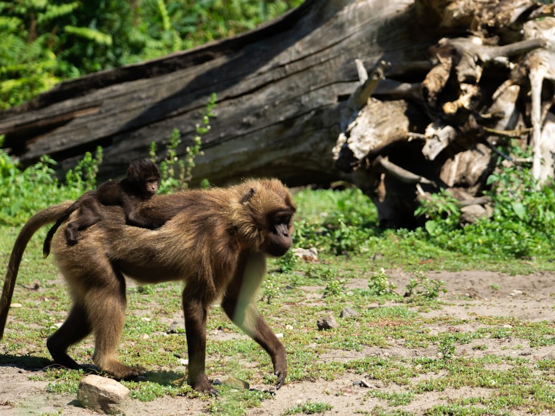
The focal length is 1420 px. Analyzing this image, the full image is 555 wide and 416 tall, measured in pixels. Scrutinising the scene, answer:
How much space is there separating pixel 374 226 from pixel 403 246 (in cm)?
274

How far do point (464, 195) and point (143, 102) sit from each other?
22.0 feet

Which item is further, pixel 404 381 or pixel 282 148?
pixel 282 148

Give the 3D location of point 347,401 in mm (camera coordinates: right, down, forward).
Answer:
(501, 1390, 10164)

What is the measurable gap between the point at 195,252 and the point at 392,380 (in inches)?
71.2

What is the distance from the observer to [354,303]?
15.2m

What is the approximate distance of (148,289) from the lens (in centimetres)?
1652

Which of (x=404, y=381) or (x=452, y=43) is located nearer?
(x=404, y=381)

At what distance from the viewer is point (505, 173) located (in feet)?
67.9

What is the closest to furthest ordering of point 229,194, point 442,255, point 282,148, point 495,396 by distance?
point 495,396 < point 229,194 < point 442,255 < point 282,148

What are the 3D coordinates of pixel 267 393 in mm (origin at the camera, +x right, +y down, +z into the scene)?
(-74, 1386, 10578)

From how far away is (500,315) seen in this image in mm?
14170

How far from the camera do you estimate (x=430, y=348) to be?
1236cm

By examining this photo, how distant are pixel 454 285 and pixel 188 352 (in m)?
6.02

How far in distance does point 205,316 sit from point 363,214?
13196 mm

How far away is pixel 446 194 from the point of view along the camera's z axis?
20.6 metres

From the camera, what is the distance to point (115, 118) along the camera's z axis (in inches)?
997

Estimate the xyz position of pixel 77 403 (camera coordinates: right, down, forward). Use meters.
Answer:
(-1.42, 1.39, 10.07)

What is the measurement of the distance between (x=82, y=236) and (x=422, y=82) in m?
9.59

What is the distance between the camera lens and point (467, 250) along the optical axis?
1905 centimetres

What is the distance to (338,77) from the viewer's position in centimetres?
2245

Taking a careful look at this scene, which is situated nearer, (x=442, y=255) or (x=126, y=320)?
(x=126, y=320)

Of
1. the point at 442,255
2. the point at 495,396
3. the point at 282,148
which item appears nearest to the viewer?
the point at 495,396
